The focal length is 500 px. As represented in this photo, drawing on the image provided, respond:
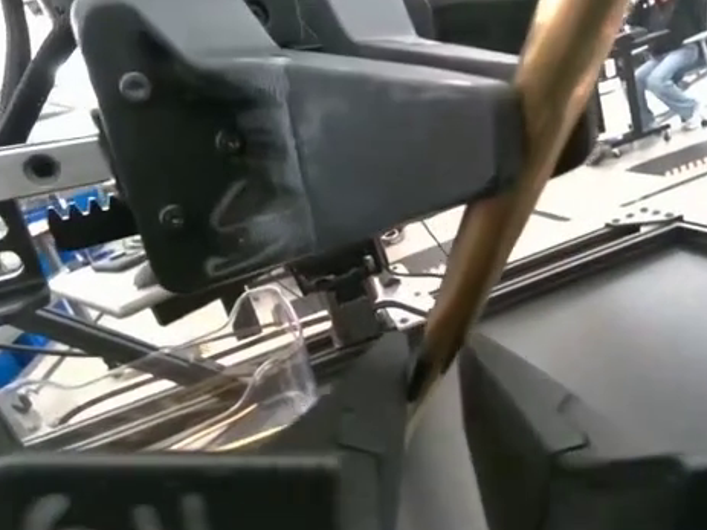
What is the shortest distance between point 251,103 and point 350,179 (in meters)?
0.03

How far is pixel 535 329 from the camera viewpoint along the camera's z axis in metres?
0.48

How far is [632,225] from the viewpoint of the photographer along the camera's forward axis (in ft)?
1.97

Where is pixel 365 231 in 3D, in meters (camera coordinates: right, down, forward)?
(0.002, -0.006, 0.094)

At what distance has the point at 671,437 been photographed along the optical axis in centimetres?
30.4

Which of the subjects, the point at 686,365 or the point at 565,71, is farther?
the point at 686,365

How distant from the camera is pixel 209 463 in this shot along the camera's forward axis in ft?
0.12

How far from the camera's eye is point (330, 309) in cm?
52.9

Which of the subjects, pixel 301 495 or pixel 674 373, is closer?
pixel 301 495

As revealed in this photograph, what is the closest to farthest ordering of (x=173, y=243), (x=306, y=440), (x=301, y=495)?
(x=301, y=495) → (x=306, y=440) → (x=173, y=243)

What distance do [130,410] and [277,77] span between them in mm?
504

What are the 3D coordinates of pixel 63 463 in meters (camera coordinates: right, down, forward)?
(-0.020, 0.014, 0.036)

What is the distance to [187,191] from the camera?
108mm

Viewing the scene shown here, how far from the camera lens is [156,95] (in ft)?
0.33

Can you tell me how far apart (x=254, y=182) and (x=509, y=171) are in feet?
0.18

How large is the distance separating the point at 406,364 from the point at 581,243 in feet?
1.94

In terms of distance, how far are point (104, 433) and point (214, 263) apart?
1.582ft

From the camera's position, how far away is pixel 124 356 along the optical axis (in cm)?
54.8

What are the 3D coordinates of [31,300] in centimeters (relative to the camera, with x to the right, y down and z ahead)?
(-7.7, 0.8, 12.4)

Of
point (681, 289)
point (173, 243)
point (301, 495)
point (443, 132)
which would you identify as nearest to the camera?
point (301, 495)

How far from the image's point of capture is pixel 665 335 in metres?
0.41

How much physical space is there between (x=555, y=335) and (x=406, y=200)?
42.3 centimetres

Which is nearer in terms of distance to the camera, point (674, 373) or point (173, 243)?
point (173, 243)
